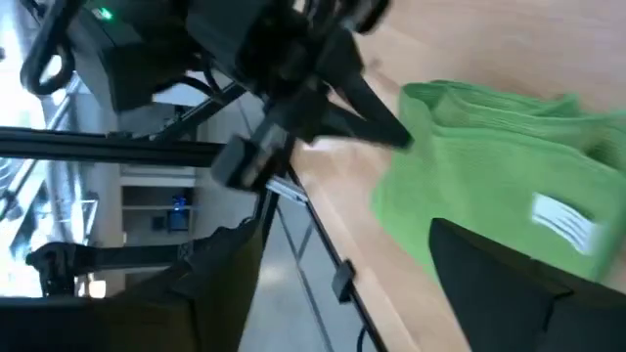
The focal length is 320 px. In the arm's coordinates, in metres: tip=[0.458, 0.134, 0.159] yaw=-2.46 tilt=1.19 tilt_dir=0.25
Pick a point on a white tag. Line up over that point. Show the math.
White tag: pixel (555, 215)
Where the gripper would land: (566, 219)
Offset right in the image ≈ -0.006 m
Offset up in the image ≈ 0.001 m
Image right, in the arm's axes = (cos(yaw), sin(yaw)) = (cos(-2.46), sin(-2.46)) = (-0.777, -0.630)
Image up, in the arm's axes = (-sin(yaw), cos(yaw)) = (0.630, -0.777)
Move = offset right × image right + offset up × image up = -0.006 × (-0.777, -0.630) + 0.001 × (0.630, -0.777) = (0.005, 0.003) m
Target = tip + move = (0.458, 0.134) + (0.005, 0.003) = (0.463, 0.137) m
Distance to move = √(0.005² + 0.003²) = 0.006 m
Already lined up (within 0.02 m)? 0.006 < 0.02, so yes
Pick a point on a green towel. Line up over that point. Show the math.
Green towel: pixel (512, 166)
Where the gripper would land: (566, 219)
Offset right in the image ≈ -0.023 m
Offset up in the image ≈ 0.029 m
Image right, in the arm's axes = (cos(yaw), sin(yaw)) = (cos(-2.46), sin(-2.46)) = (-0.777, -0.630)
Image up, in the arm's axes = (-sin(yaw), cos(yaw)) = (0.630, -0.777)
Move = offset right × image right + offset up × image up = -0.023 × (-0.777, -0.630) + 0.029 × (0.630, -0.777) = (0.036, -0.008) m
Target = tip + move = (0.458, 0.134) + (0.036, -0.008) = (0.494, 0.126) m
Distance to move = √(0.036² + (-0.008)²) = 0.037 m
Already lined up (within 0.02 m)? 0.037 ≥ 0.02, so no
